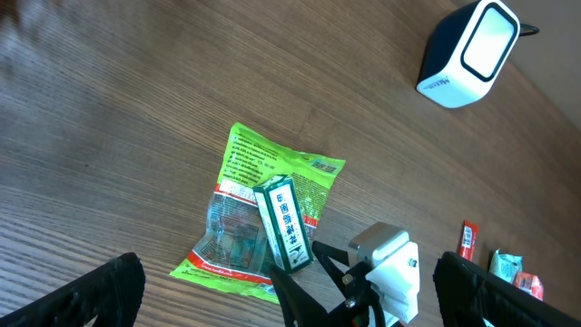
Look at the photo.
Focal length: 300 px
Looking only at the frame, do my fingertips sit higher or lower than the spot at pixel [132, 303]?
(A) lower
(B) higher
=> B
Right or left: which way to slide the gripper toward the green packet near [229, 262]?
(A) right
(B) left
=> B
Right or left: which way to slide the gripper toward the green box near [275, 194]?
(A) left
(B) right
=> A
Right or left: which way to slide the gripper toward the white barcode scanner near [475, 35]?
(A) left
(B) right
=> B
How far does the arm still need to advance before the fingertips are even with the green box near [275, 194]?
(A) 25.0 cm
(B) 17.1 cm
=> B
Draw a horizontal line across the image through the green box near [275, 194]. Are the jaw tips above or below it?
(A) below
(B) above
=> A
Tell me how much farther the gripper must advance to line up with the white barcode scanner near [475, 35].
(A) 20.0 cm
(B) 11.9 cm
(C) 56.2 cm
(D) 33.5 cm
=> D
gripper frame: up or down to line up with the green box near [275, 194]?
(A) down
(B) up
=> A
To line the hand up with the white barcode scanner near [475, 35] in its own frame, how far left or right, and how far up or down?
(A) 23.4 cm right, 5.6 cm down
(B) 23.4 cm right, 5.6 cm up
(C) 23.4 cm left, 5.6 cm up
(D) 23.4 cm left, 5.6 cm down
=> B
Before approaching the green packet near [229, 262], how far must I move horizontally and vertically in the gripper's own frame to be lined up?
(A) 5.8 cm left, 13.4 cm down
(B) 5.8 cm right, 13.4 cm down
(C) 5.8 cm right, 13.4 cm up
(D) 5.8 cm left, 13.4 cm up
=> A
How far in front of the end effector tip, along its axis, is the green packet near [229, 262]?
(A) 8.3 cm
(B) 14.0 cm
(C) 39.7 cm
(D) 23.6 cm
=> B
